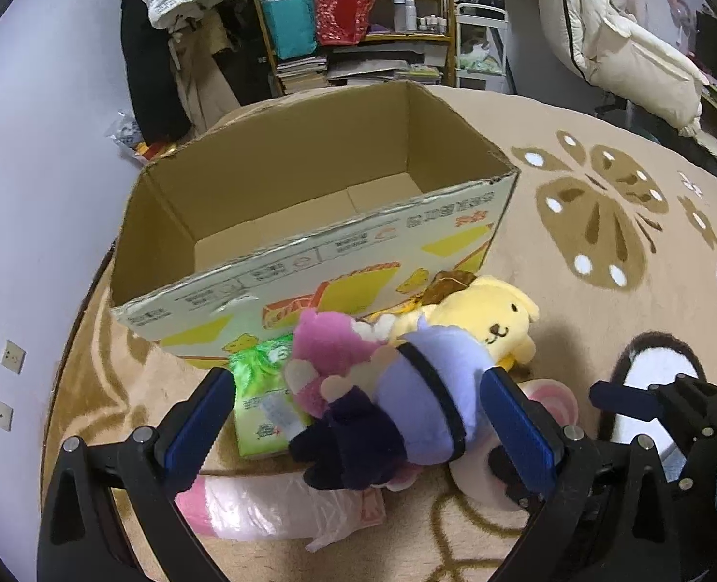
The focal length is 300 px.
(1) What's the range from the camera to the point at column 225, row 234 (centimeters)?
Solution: About 28.0 centimeters
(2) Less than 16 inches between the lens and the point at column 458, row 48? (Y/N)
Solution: N
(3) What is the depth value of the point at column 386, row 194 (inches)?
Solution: About 11.3 inches
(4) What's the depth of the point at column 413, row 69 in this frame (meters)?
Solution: About 0.923 meters
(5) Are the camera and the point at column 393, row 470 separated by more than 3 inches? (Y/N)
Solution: Y
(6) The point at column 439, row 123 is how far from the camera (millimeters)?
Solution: About 200 millimeters
